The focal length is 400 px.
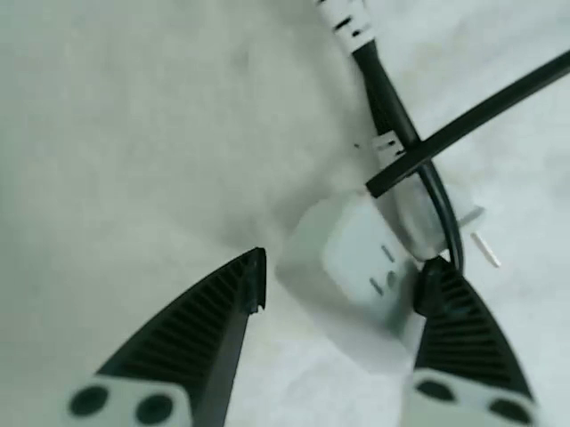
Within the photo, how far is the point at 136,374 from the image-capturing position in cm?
8.1

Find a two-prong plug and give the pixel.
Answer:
(409,214)

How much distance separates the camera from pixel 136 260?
117 mm

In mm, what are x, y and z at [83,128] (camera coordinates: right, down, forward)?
(-54, -22, 104)

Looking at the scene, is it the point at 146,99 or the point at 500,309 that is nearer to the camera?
the point at 146,99

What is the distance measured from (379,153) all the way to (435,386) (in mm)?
58

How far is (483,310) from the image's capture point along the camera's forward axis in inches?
3.82

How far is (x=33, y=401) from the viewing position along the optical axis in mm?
135

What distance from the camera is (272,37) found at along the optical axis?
3.82 inches

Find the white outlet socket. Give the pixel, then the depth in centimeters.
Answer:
(352, 298), 10.0 centimeters

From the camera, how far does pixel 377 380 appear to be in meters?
0.135

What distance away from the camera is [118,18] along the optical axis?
95mm

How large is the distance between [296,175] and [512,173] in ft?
0.194

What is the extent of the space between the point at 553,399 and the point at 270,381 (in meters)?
0.100

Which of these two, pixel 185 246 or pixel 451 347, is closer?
pixel 451 347

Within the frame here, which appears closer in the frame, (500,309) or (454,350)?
(454,350)

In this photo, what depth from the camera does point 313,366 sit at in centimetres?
13.1

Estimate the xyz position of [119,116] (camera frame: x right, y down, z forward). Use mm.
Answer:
(-44, -25, 103)

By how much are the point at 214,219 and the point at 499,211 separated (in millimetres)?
81
